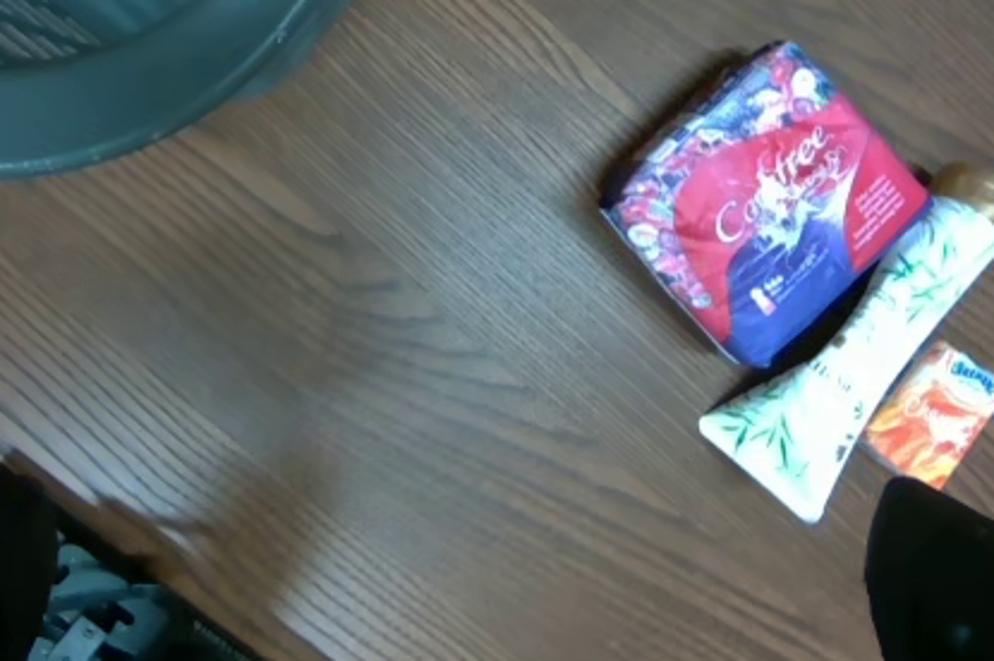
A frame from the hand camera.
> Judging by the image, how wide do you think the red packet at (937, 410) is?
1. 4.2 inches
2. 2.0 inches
2
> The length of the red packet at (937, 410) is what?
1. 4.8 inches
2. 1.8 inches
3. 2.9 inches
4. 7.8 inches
3
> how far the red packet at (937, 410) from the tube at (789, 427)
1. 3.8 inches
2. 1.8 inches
1
